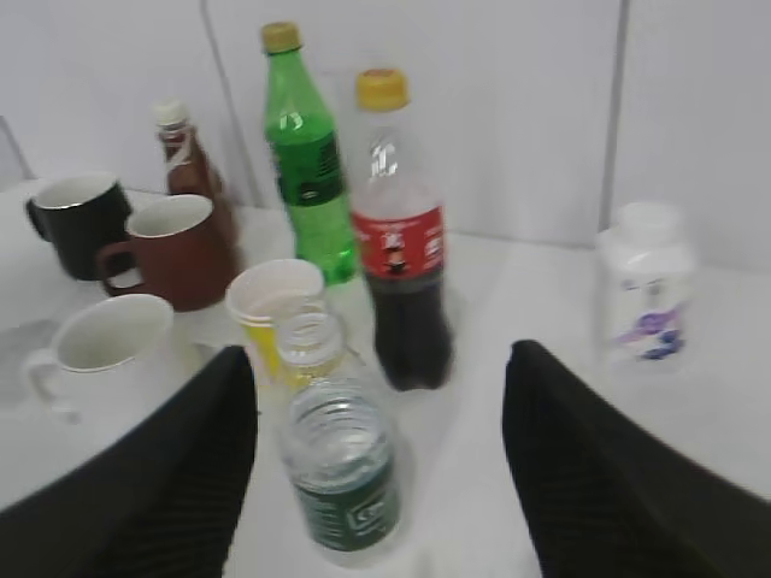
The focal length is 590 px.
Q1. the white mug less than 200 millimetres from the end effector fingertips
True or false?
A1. false

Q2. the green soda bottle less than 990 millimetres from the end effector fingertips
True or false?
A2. true

